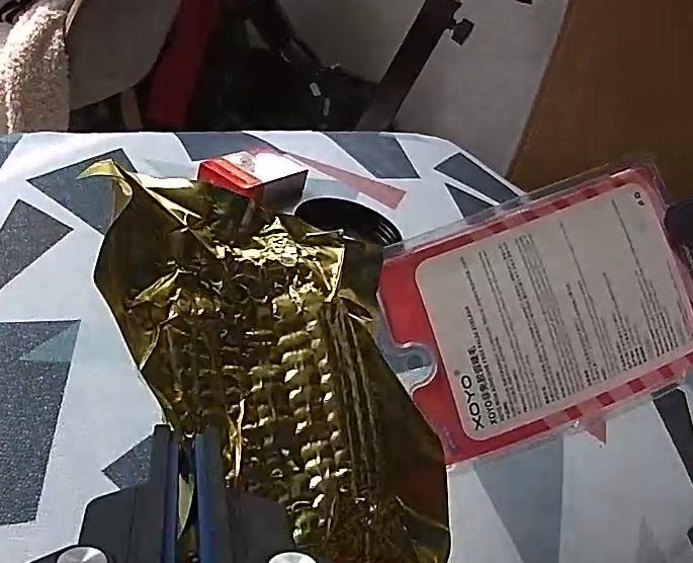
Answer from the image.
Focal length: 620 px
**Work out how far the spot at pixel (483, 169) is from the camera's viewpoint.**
0.784 meters.

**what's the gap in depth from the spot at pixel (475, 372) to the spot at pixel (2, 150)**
Approximately 0.224 meters.

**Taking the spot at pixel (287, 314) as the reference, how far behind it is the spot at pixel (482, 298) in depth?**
The spot at pixel (482, 298) is farther by 0.124 meters.

